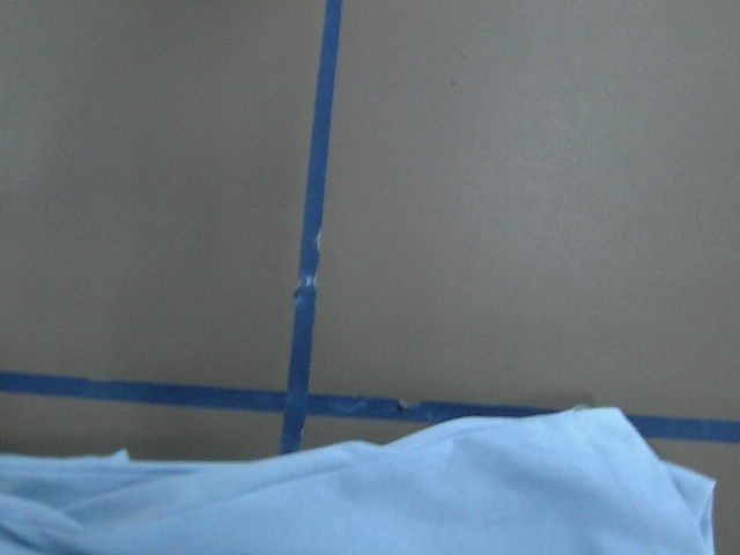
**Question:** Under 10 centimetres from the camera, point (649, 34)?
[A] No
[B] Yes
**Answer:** A

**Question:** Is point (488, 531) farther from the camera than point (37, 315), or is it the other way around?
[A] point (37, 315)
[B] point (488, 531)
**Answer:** A

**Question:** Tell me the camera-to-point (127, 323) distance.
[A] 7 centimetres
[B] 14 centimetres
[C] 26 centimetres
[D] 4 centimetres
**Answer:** C

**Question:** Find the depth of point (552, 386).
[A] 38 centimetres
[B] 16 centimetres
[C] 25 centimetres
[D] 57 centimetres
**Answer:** C

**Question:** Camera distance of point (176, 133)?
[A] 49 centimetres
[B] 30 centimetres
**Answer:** B

